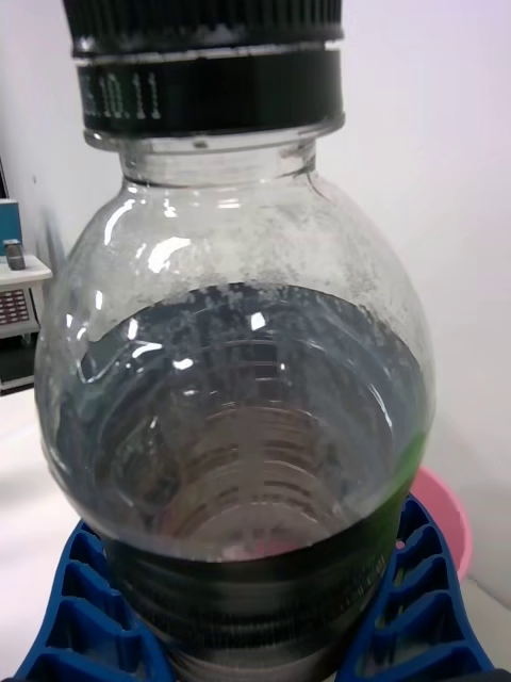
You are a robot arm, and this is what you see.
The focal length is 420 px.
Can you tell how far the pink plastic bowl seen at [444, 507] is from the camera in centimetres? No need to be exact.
30

